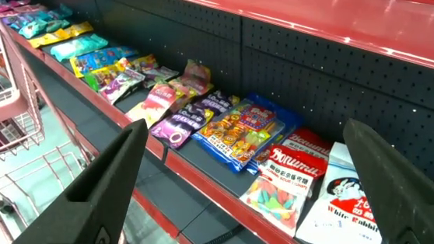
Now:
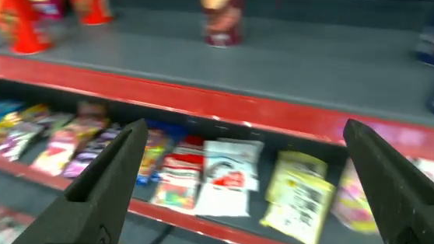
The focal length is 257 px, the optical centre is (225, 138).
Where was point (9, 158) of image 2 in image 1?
[111, 102]
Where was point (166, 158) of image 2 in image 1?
[274, 148]
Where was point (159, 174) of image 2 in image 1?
[258, 166]
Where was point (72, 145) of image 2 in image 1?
[168, 104]
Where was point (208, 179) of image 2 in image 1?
[326, 195]
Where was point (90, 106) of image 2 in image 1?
[197, 68]
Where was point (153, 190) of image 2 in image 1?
[249, 185]
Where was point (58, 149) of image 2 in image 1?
[155, 104]
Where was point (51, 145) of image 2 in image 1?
[149, 98]
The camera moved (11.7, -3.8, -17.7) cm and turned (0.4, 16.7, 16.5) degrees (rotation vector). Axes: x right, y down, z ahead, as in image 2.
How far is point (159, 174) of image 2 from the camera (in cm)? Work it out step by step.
Same point in image 1: (258, 166)
Lens distortion: small
Corrected for the turn = (258, 166) rotated by (-0.4, -16.7, -16.5) degrees = (191, 168)
Disparity in x = 191 - 159 = 32 px
Pixels from centre = 191 - 225 = -34 px
Depth = (focal length × move right - pixels from centre × move ahead) / disparity = (257 × 11.7 - (-34) × (-17.7)) / 32 = (3006.9 - 601.8) / 32 = 2405.1 / 32 = 75.2 cm
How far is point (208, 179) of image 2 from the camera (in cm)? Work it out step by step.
Same point in image 1: (326, 195)
Lens distortion: small
Corrected for the turn = (326, 195) rotated by (-0.4, -16.7, -16.5) degrees = (258, 174)
Disparity in x = 258 - 208 = 50 px
Pixels from centre = 258 - 225 = 33 px
Depth = (focal length × move right - pixels from centre × move ahead) / disparity = (257 × 11.7 - 33 × (-17.7)) / 50 = (3006.9 - (-584.1)) / 50 = 3591 / 50 = 71.8 cm
